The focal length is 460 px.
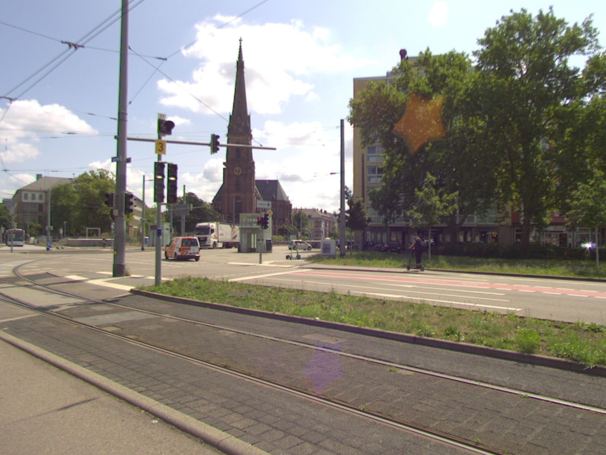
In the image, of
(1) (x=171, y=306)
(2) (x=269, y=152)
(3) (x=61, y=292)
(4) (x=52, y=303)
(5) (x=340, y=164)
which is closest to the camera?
(1) (x=171, y=306)

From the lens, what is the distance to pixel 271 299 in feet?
35.4

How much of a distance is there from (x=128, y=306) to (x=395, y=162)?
39180mm

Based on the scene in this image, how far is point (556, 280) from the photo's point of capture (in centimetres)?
1965

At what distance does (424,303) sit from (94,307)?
7.64 meters

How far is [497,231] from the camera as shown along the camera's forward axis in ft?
191

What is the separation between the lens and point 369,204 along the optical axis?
62029 mm

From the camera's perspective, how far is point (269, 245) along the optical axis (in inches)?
2031

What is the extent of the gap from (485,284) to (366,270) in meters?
9.69

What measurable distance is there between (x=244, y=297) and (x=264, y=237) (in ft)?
133

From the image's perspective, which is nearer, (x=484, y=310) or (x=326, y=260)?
(x=484, y=310)

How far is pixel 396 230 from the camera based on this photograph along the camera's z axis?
200 ft

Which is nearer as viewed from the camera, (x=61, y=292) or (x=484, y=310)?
(x=484, y=310)

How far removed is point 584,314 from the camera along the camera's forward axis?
30.6ft

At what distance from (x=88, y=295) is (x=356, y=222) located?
28.1 metres

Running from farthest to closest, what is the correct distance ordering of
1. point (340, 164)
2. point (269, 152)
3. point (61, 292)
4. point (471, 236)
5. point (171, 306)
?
point (471, 236)
point (340, 164)
point (269, 152)
point (61, 292)
point (171, 306)

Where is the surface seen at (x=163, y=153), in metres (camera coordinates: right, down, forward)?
(-3.90, -2.02, 13.08)

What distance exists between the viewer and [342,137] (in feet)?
113

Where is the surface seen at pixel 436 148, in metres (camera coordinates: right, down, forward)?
(10.85, -6.18, 37.13)

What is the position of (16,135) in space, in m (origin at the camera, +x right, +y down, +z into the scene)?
(-11.71, -3.69, 19.39)

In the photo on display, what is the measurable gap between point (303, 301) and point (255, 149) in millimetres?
14062

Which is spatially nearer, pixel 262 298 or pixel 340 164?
pixel 262 298

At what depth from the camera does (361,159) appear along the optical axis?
204ft
